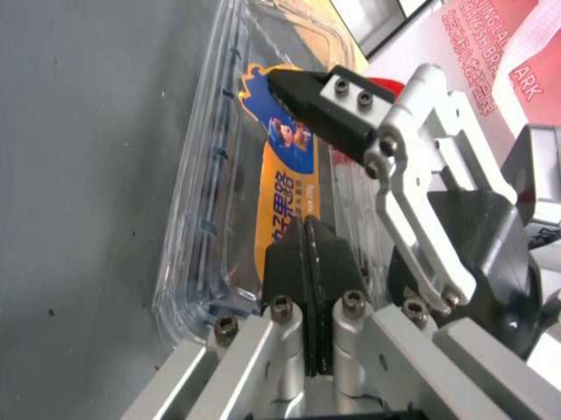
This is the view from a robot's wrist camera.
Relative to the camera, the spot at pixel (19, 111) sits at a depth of 0.107 meters.
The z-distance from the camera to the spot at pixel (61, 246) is 0.104 meters.
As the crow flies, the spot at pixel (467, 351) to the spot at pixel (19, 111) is 0.161 meters.
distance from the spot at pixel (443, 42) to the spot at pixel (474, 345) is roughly 0.251 meters
